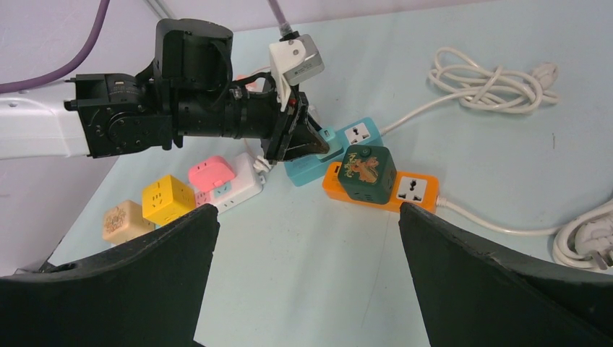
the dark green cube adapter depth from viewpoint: 374 millimeters
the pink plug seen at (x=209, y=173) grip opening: 70 millimeters
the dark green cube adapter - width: 71 millimeters
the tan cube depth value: 490 millimeters
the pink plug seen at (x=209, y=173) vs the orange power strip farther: the pink plug
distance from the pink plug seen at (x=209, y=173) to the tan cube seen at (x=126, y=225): 153 millimeters
